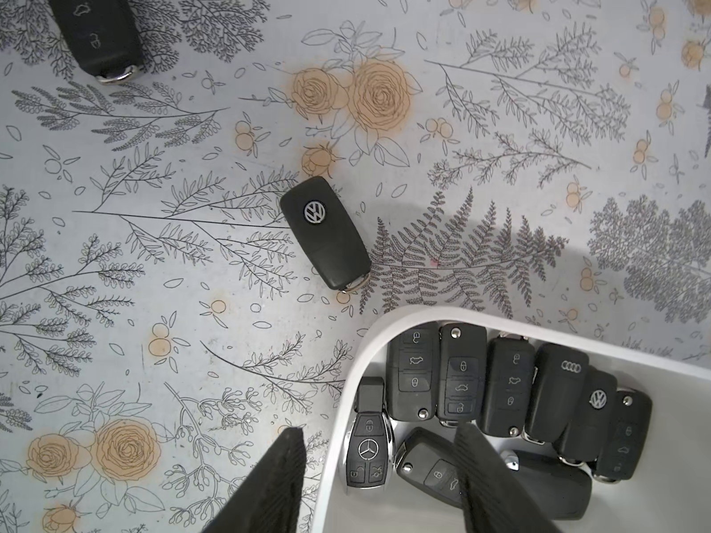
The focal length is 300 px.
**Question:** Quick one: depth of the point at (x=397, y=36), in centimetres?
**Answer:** 19.2 cm.

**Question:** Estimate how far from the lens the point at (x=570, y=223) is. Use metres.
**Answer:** 0.210 m.

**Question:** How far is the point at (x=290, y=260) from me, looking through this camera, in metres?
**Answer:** 0.199 m.

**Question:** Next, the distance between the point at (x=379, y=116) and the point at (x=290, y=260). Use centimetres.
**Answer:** 10.5 cm.

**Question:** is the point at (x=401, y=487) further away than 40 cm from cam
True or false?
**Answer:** False.

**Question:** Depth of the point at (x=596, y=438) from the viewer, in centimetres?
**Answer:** 20.3 cm.

